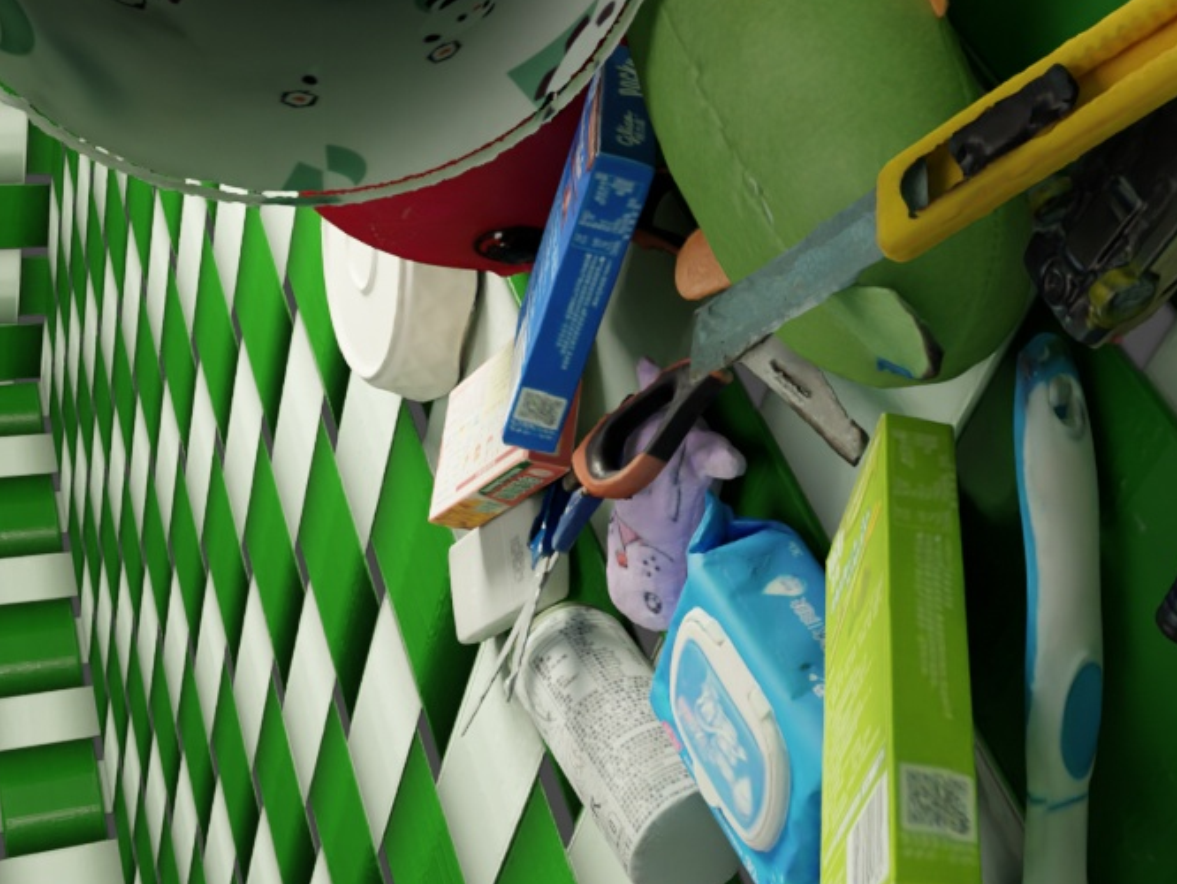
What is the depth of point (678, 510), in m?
0.66
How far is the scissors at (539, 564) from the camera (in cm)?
73.8
